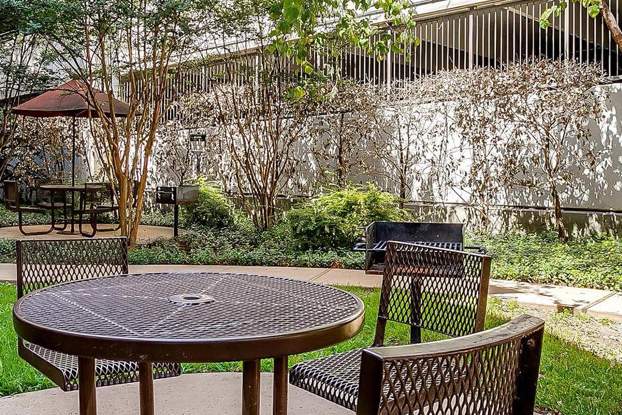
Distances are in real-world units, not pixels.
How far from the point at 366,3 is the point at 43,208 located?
8006 mm

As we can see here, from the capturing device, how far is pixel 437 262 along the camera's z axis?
3.33 metres

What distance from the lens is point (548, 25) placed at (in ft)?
23.8

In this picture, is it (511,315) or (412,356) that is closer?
(412,356)

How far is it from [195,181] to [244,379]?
11.0 meters

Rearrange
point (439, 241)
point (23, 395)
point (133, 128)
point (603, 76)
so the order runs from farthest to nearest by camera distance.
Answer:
point (133, 128) → point (603, 76) → point (439, 241) → point (23, 395)

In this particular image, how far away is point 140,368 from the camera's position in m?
2.92

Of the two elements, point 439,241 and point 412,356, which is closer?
point 412,356

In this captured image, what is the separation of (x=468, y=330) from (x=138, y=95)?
30.2 ft

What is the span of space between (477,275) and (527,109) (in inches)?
268

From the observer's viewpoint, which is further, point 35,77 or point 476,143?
point 35,77

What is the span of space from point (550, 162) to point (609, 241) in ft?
3.99

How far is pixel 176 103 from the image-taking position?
12.7 metres

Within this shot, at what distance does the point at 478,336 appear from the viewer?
1703mm

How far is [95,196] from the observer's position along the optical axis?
11139 mm

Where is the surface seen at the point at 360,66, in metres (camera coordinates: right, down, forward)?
(0.79, -2.38, 11.72)

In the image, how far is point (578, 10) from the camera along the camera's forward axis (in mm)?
10067

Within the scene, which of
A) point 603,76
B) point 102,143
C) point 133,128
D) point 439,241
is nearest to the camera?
point 439,241

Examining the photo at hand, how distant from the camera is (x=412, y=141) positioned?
10808 millimetres

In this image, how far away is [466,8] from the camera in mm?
10782

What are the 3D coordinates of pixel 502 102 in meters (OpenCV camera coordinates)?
(2.51, -1.42, 9.52)

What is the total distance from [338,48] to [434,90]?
5.13ft

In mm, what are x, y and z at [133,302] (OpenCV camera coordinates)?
(-636, 333, 2483)
